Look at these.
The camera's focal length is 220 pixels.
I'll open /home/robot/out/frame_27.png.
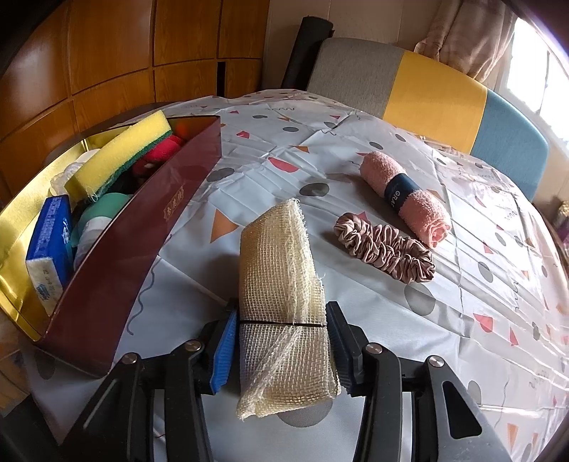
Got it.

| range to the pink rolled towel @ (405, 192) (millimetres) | 183 |
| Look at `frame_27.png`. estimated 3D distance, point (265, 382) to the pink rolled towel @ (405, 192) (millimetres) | 198 |
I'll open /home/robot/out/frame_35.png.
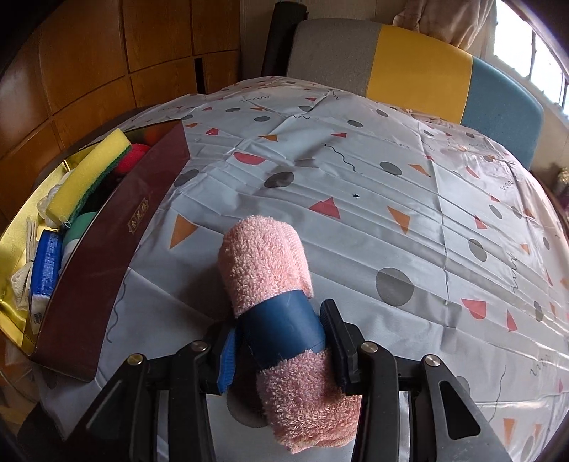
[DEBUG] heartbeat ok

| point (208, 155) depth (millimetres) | 237 |
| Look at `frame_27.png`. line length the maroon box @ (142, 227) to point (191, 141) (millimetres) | 88 |
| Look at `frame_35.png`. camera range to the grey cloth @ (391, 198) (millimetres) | 199 |
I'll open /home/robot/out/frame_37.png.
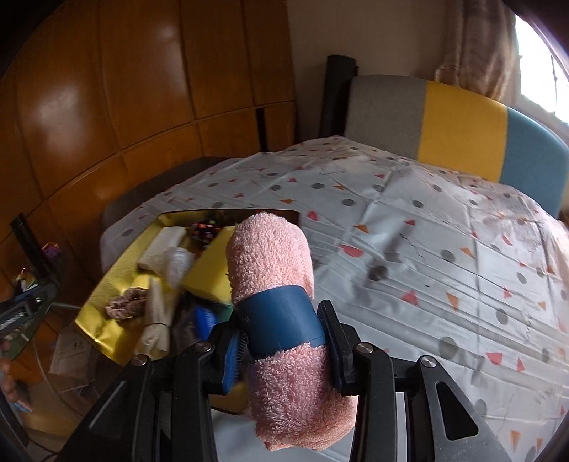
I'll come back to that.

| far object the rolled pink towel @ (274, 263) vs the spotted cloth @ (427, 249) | spotted cloth |
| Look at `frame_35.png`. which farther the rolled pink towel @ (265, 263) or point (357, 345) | rolled pink towel @ (265, 263) |
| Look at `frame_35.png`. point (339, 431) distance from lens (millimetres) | 62 |
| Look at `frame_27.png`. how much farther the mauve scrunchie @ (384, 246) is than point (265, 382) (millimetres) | 73 |
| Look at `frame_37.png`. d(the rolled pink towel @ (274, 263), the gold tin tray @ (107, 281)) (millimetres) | 312 |
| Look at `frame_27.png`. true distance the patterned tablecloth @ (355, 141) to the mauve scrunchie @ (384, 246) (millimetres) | 287 |
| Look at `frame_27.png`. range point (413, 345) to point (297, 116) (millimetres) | 452 |
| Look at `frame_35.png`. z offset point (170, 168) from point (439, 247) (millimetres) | 33 |
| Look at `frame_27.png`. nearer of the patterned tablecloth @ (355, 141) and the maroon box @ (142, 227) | maroon box |
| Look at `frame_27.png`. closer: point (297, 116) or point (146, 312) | point (146, 312) |
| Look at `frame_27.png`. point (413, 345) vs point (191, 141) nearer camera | point (413, 345) |
